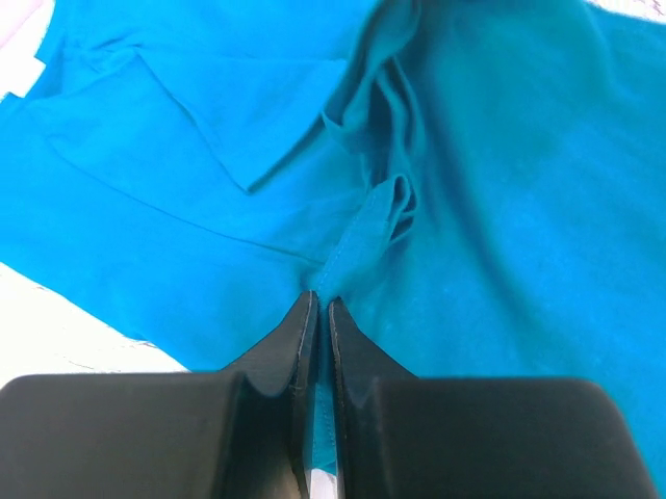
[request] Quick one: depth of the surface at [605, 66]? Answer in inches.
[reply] About 6.6 in.
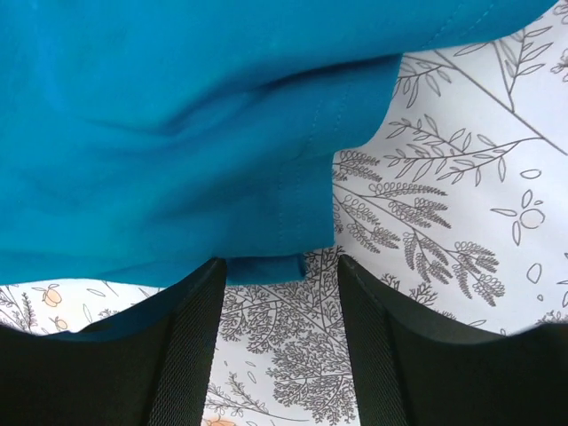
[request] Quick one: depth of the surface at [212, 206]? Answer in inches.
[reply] About 5.5 in.
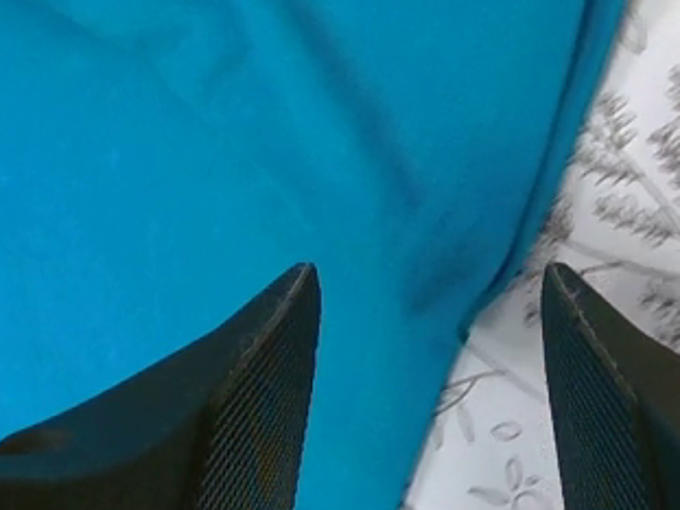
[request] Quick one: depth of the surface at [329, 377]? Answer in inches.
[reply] About 8.4 in.
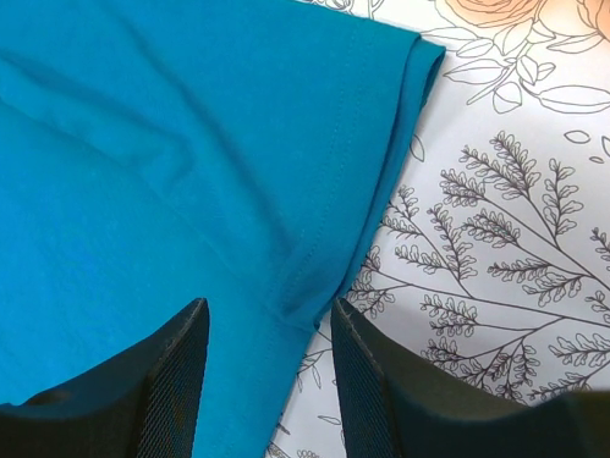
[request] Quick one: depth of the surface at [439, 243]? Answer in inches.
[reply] About 6.5 in.
